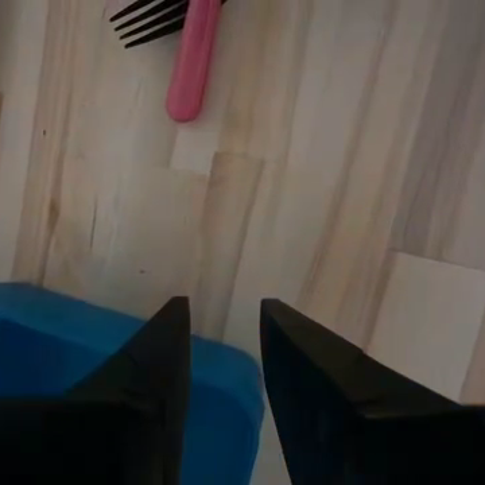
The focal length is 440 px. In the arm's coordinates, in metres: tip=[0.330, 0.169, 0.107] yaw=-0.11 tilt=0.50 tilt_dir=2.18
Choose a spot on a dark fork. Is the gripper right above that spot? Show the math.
Dark fork: pixel (155, 22)
Spot straight below the gripper: (295, 288)
Error right in the picture ~ -0.066 m
Error up in the picture ~ 0.138 m
Picture right, in the arm's axes = (cos(yaw), sin(yaw)) = (cos(-0.11), sin(-0.11)) = (0.994, -0.110)
Picture up, in the arm's axes = (-sin(yaw), cos(yaw)) = (0.110, 0.994)
Move = error right * picture right + error up * picture up = -0.066 * (0.994, -0.110) + 0.138 * (0.110, 0.994) = (-0.050, 0.144) m
Target = tip + move = (0.330, 0.169) + (-0.050, 0.144) = (0.280, 0.313) m
Distance to move = sqrt((-0.050)**2 + 0.144**2) = 0.152 m
Lined up (within 0.02 m)? 0.152 >= 0.02, so no
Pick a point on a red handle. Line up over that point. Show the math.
Red handle: pixel (187, 88)
Spot straight below the gripper: (295, 288)
Error right in the picture ~ -0.049 m
Error up in the picture ~ 0.100 m
Picture right, in the arm's axes = (cos(yaw), sin(yaw)) = (cos(-0.11), sin(-0.11)) = (0.994, -0.110)
Picture up, in the arm's axes = (-sin(yaw), cos(yaw)) = (0.110, 0.994)
Move = error right * picture right + error up * picture up = -0.049 * (0.994, -0.110) + 0.100 * (0.110, 0.994) = (-0.038, 0.105) m
Target = tip + move = (0.330, 0.169) + (-0.038, 0.105) = (0.292, 0.274) m
Distance to move = sqrt((-0.038)**2 + 0.105**2) = 0.112 m
Lined up before the move (within 0.02 m)? 0.112 >= 0.02, so no
